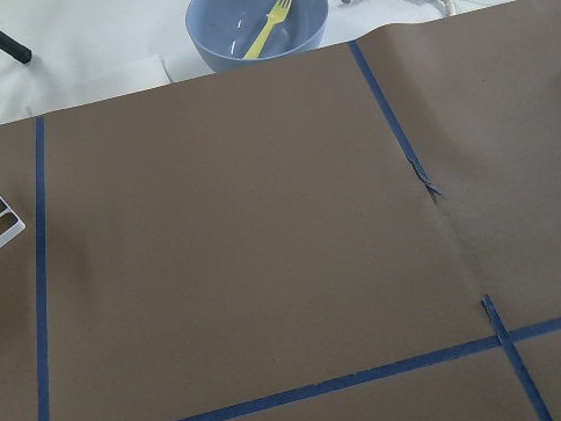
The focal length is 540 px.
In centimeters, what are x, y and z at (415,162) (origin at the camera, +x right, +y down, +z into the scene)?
(14.2, -5.0, 57.7)

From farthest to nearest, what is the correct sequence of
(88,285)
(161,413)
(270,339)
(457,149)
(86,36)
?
(86,36)
(457,149)
(88,285)
(270,339)
(161,413)

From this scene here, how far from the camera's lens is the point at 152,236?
545 millimetres

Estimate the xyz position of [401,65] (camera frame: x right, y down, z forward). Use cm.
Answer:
(14.4, -17.3, 65.0)

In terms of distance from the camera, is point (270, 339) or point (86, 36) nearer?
point (270, 339)

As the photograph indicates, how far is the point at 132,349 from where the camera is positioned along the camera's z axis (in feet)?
1.586

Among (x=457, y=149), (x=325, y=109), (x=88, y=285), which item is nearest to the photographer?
(x=88, y=285)

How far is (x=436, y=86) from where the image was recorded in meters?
0.633

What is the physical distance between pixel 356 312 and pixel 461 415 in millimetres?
117

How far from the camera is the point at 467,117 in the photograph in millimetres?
606

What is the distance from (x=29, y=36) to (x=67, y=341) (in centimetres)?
61.7

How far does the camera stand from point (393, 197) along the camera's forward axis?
556 mm

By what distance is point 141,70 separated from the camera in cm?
82.4

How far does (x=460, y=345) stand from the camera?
47.3 centimetres

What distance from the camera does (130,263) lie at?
1.737ft

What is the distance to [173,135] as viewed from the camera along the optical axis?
615 millimetres

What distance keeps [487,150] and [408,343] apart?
0.767 feet

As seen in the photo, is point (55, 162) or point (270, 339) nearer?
point (270, 339)

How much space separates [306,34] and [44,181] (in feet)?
1.361

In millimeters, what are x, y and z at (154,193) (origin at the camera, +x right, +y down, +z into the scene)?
(-135, -19, 573)

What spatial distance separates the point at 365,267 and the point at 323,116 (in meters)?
0.193

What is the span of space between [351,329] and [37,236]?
334 millimetres

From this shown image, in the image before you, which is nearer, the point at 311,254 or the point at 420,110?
the point at 311,254
